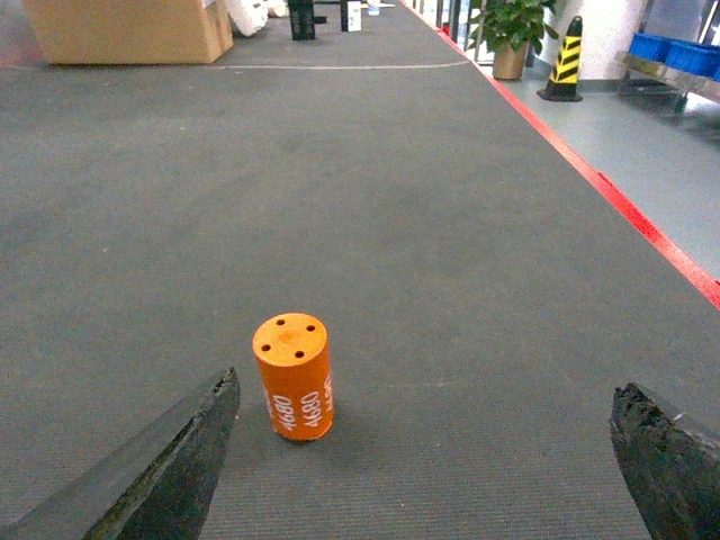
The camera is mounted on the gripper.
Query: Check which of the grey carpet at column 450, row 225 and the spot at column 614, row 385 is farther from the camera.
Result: The grey carpet at column 450, row 225 is the farther one.
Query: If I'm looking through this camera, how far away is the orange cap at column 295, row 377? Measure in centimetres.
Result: 26.4 centimetres or so.
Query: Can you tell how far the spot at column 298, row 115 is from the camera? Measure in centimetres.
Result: About 90.3 centimetres from the camera.
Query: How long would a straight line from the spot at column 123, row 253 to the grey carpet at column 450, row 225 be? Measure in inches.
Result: That's roughly 15.0 inches.
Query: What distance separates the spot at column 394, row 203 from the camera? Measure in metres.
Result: I'd say 0.597 metres.
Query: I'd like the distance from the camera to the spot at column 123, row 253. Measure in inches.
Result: The depth is 19.5 inches.
